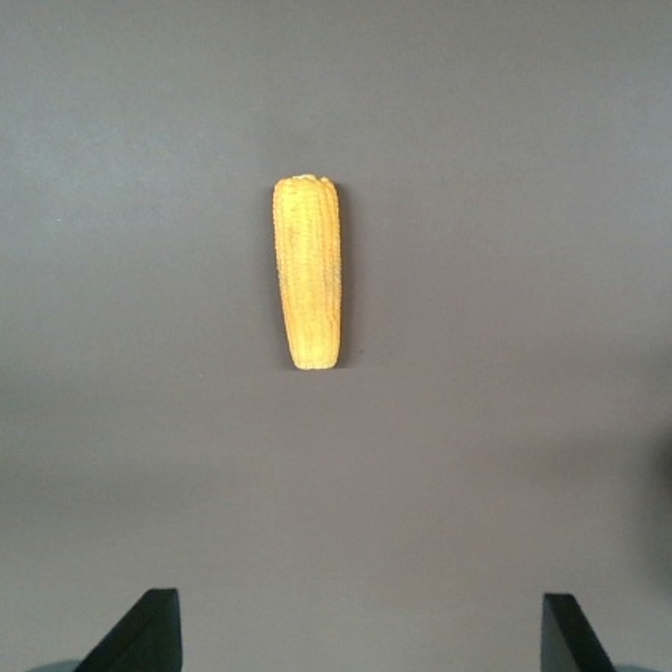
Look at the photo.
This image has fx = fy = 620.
**what's the side-to-side gap from the fingers to the corn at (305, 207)
Report lengths in mm. Use signs: + is right.**
-64

**Need the vertical delta between the gripper's pointing axis and the corn in tool coordinates. Report lengths in mm. Use signs: + is down.**
-158

